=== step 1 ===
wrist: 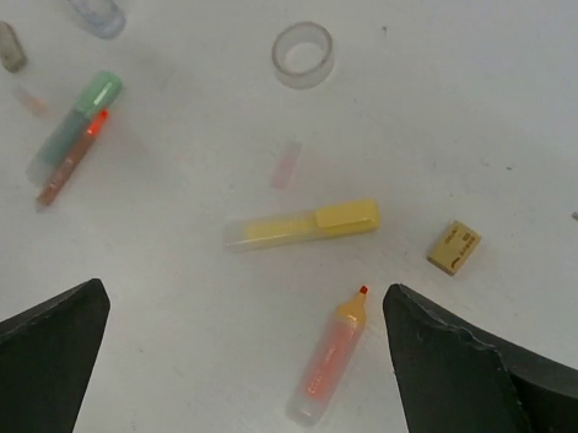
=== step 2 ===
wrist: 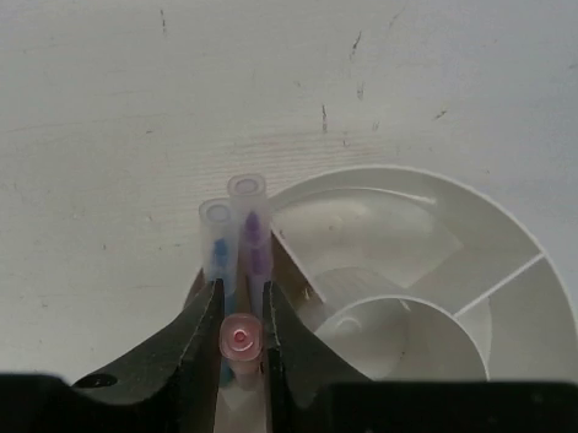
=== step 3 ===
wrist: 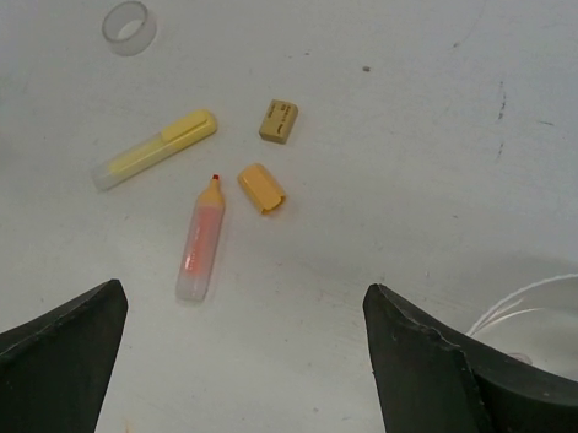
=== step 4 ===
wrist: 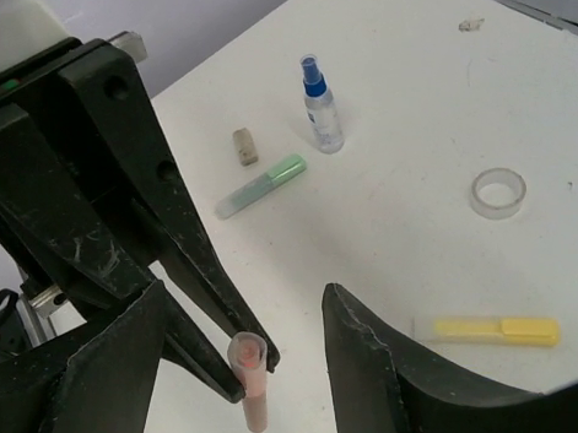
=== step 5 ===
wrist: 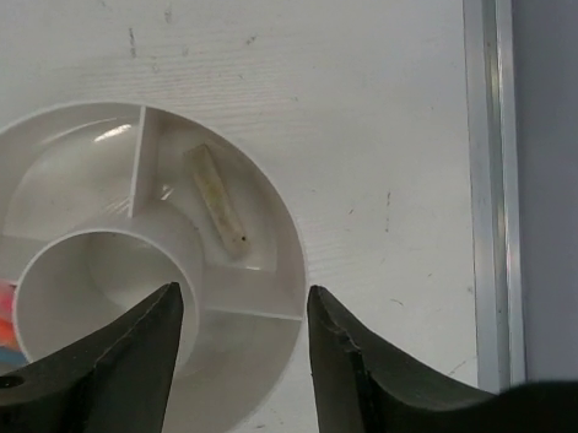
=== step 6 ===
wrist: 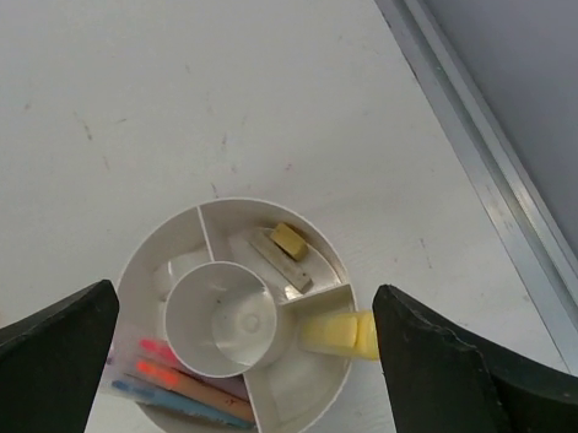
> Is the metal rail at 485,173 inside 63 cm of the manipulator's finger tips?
yep
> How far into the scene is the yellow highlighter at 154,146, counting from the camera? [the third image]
41.3 cm
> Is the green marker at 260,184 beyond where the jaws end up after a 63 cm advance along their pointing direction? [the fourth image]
nope
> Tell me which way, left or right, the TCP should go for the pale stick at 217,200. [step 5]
left
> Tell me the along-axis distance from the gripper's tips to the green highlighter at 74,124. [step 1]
27.0 cm
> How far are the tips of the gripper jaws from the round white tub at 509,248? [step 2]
10.8 cm
